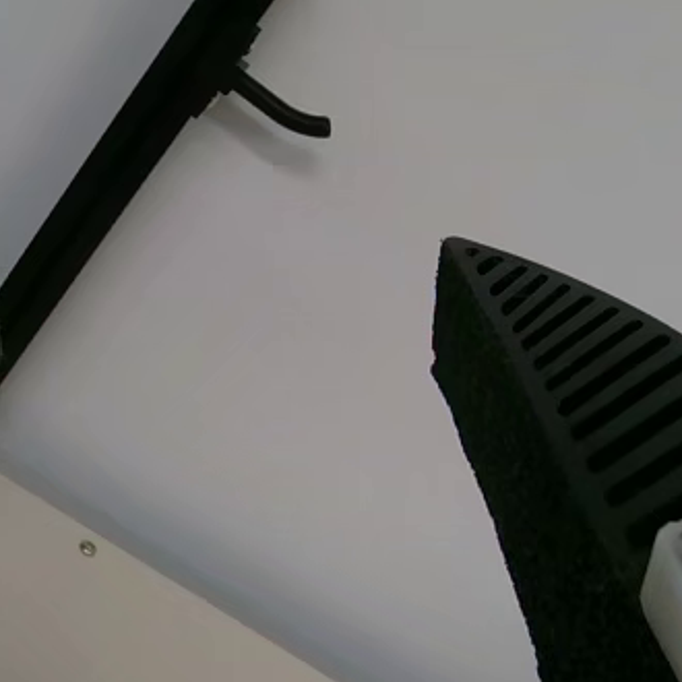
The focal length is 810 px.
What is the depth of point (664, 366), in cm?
9.6
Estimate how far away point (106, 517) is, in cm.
68.0
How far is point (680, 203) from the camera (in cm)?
56.6
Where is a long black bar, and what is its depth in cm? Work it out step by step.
Location: (193, 69)
Endpoints: (111, 122), (161, 156)
Apparent size = √((161 - 111)² + (156 - 122)²) = 60 px
Real size ≈ 3.9 cm
Depth = focal length × real size / apparent size = 810 × 3.9 / 60 = 52.6 cm
